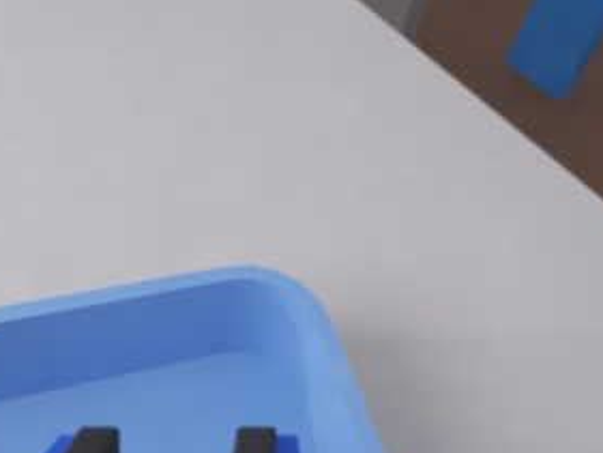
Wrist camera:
The distance between the lens and the spot at 31,226 is 39.5 cm.
The depth of the spot at 535,421 is 36.6 cm.
The spot at 35,237 and the spot at 31,226 are 0.8 cm apart.
The spot at 56,207 lies at roughly 40.6 cm from the camera.
The distance from the spot at 204,31 to the spot at 183,258 is 20.6 cm.
From the lens, the spot at 204,31 is about 52.5 cm away.
The range from the camera to the spot at 35,237 is 39.1 cm.
